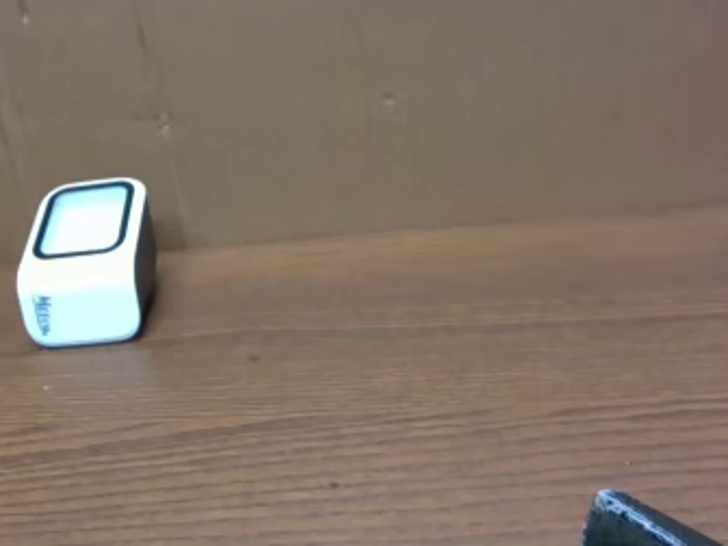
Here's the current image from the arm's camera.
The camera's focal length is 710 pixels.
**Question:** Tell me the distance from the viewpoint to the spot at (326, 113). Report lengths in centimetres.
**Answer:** 59.2 centimetres

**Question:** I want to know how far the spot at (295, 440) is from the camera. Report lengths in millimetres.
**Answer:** 392 millimetres

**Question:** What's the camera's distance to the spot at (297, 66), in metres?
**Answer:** 0.575 metres

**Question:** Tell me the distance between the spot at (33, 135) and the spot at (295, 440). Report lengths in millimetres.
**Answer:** 393 millimetres

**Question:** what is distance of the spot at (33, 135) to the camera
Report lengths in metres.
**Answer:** 0.593 metres

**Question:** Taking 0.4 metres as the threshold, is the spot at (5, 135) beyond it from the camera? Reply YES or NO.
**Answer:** YES

